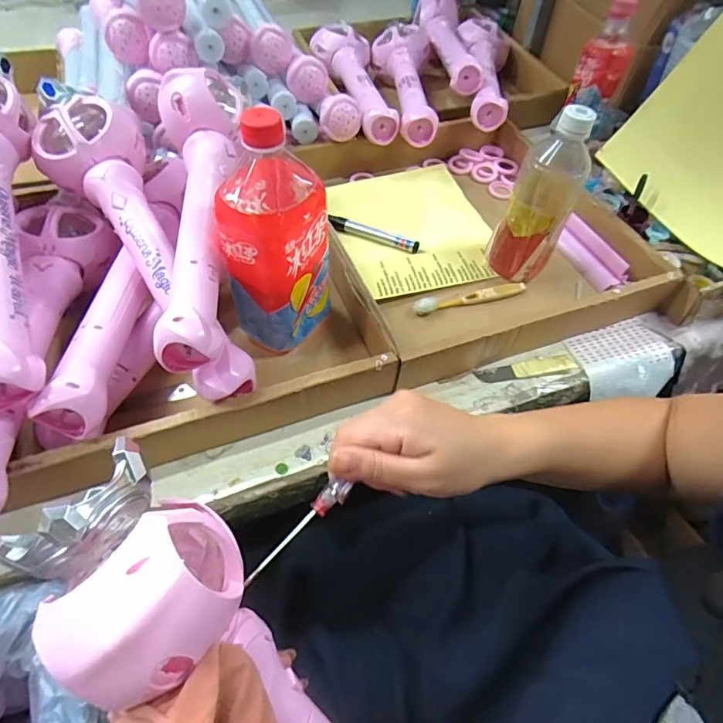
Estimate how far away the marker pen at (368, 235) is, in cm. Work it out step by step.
Edges: (329, 221), (418, 250)
Actual size parallel to the image plane ≈ 11.9 cm
Apparent size = √((418 − 329)² + (250 − 221)²) = 94 px
Focal length ≈ 470 px
Depth = focal length × actual size ÷ apparent size = 470 × 11.9 ÷ 94 = 59.5 cm
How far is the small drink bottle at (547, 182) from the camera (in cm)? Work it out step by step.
Edges: (587, 106), (505, 279)
Actual size parallel to the image plane ≈ 21.0 cm
Apparent size = √((587 − 505)² + (279 − 106)²) = 191 px
Depth = focal length × actual size ÷ apparent size = 470 × 21.0 ÷ 191 = 51.7 cm
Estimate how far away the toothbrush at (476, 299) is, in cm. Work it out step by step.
Edges: (413, 309), (525, 285)
Actual size parallel to the image plane ≈ 13.2 cm
Apparent size = √((525 − 413)² + (309 − 285)²) = 115 px
Depth = focal length × actual size ÷ apparent size = 470 × 13.2 ÷ 115 = 53.9 cm
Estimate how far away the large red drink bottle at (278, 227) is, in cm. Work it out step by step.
Edges: (269, 105), (274, 351)
Actual size parallel to the image plane ≈ 22.1 cm
Apparent size = √((274 − 269)² + (351 − 105)²) = 246 px
Depth = focal length × actual size ÷ apparent size = 470 × 22.1 ÷ 246 = 42.2 cm
